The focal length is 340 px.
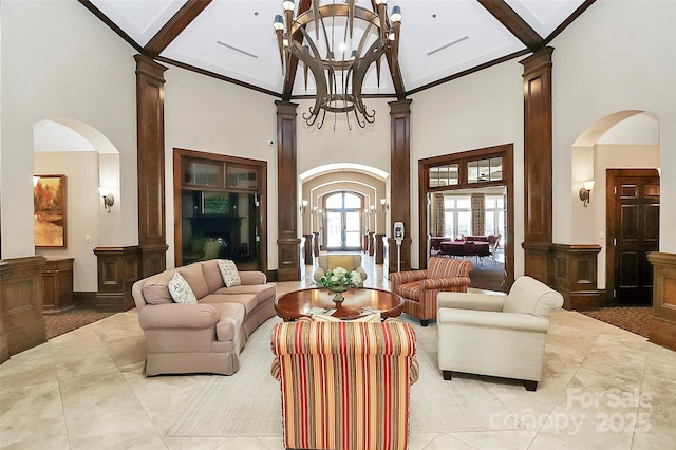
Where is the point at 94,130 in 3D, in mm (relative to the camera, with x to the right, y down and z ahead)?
(-3456, -1342, 4820)

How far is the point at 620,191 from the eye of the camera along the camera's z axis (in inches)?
215

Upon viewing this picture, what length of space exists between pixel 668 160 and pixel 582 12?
255cm

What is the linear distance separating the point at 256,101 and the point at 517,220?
572cm

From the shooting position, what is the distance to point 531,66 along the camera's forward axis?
18.5ft

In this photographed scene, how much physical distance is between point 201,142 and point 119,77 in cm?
163

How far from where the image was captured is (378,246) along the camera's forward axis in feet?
38.8

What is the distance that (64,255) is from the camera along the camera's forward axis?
558cm

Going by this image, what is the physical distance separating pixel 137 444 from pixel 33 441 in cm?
70

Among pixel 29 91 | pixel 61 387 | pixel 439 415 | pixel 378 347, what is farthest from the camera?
pixel 29 91

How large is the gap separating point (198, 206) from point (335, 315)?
444 centimetres

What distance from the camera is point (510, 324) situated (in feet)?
9.09

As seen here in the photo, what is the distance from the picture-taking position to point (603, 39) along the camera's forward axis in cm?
450

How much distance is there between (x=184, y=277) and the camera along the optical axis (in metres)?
3.96

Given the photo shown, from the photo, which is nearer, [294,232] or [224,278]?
[224,278]

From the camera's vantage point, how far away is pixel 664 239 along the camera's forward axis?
3.76m

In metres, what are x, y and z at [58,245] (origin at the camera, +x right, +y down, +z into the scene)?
(-4.56, 0.34, 5.54)

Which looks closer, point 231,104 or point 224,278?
point 224,278

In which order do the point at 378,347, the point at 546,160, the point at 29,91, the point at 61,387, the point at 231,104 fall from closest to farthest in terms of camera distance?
the point at 378,347
the point at 61,387
the point at 29,91
the point at 546,160
the point at 231,104

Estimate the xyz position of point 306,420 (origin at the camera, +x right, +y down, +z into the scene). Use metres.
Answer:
(-0.18, 1.16, 2.00)

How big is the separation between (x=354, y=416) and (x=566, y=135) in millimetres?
5318

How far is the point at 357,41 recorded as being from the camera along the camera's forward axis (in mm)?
6820

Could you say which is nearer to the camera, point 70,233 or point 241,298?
point 241,298
